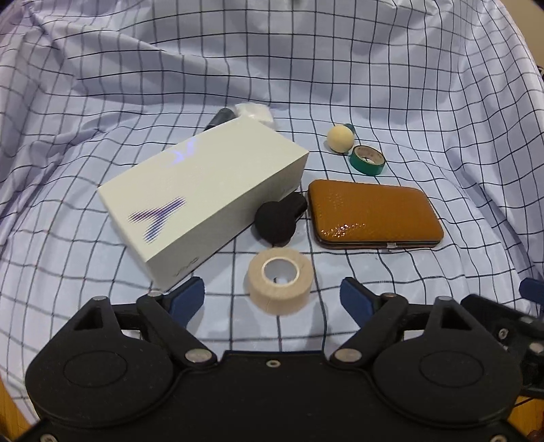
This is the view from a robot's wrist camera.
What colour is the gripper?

Black

If you stretched a string from the black sponge puff seen at (279,219) straight to the spot seen at (338,138), how long would it be, in inches? Just the number.

6.7

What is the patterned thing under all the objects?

It is a fabric sheet with a grid-like pattern.

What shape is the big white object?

A long rectangular box

